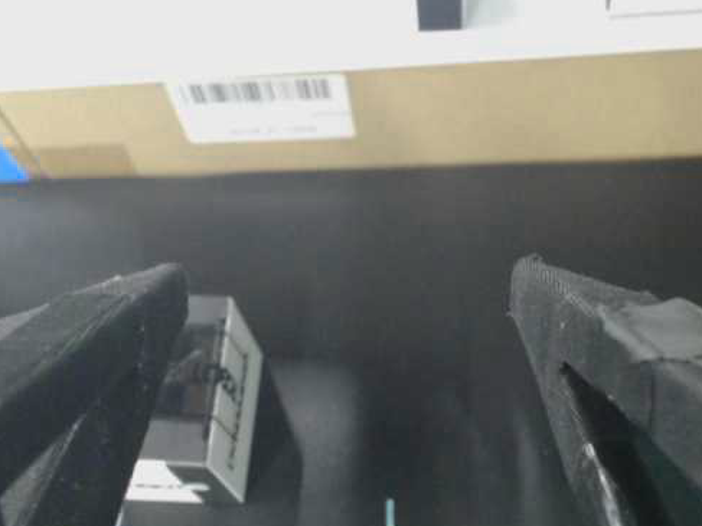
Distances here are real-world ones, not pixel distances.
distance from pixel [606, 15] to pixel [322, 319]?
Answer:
about 0.154 m
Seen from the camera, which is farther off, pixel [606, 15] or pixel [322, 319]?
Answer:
pixel [322, 319]
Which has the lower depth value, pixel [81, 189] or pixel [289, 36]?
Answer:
pixel [289, 36]
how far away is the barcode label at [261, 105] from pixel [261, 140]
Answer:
about 0.024 m
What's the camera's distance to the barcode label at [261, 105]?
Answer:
about 0.364 m
